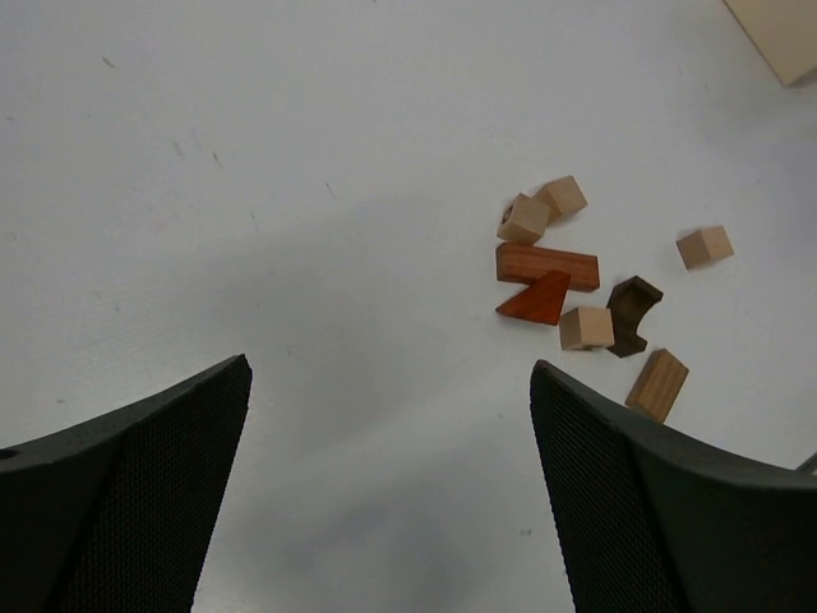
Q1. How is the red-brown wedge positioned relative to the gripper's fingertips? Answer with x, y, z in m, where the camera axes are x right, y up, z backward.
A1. 0.105, 0.024, -0.233

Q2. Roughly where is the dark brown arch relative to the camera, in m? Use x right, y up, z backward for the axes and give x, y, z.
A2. 0.192, -0.005, -0.423

